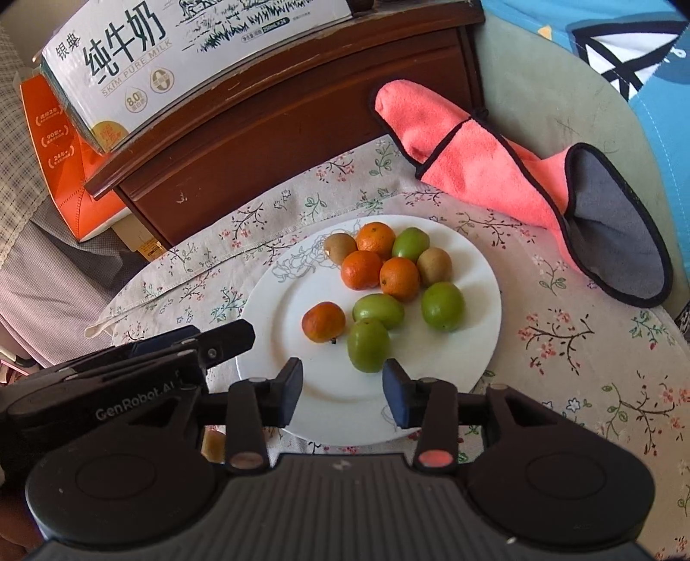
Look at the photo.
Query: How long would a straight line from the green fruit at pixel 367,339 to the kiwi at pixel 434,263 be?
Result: around 74 millimetres
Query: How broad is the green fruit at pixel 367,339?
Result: around 27 millimetres
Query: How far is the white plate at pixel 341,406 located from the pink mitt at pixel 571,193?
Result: around 246 millimetres
